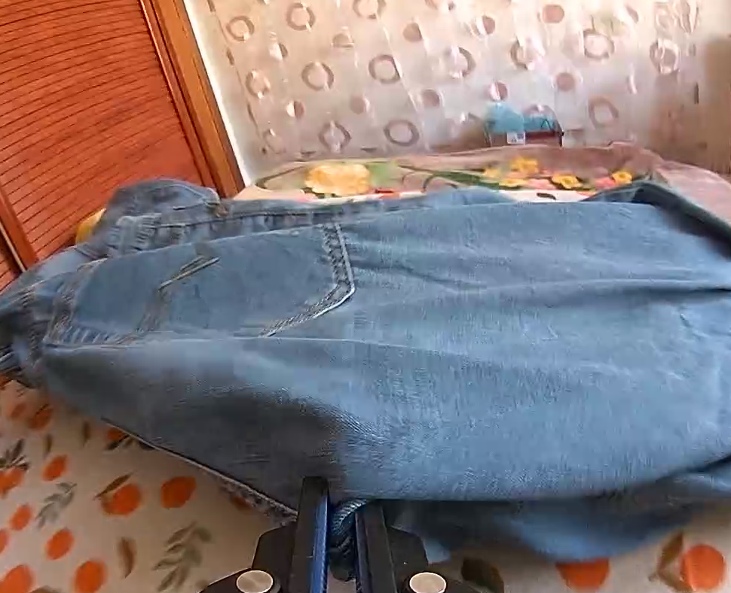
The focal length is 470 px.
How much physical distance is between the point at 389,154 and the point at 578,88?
0.927 metres

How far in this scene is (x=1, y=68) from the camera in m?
0.718

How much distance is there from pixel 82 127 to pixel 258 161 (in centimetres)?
144.2

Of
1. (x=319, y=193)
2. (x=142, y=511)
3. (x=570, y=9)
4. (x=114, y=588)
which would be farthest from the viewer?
(x=570, y=9)

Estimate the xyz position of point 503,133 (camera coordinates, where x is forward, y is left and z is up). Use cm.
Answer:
(186.7, -57.7, 70.4)

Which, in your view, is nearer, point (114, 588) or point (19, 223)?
point (114, 588)

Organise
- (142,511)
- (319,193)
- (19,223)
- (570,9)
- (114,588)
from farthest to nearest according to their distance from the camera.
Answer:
1. (570,9)
2. (319,193)
3. (19,223)
4. (142,511)
5. (114,588)

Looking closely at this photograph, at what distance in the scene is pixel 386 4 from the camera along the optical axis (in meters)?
1.779

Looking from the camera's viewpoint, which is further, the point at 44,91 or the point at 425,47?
the point at 425,47

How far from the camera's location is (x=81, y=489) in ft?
0.678

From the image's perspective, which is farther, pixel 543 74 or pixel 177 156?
pixel 543 74

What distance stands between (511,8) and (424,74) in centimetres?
49.9

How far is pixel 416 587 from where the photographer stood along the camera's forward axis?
6.9 cm

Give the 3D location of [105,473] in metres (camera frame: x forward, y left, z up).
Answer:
(0.214, 0.141, -0.091)

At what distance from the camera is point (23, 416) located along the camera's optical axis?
0.280 meters

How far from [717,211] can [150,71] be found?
61.15 inches

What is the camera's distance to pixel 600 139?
179.6cm

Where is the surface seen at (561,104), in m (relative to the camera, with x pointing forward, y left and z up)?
(1.804, -0.839, 0.857)

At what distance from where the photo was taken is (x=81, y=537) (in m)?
0.178

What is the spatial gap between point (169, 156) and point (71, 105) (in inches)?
15.07

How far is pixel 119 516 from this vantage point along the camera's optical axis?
187 millimetres

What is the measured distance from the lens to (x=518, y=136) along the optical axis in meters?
1.807

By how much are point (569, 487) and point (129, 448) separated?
8.79 inches
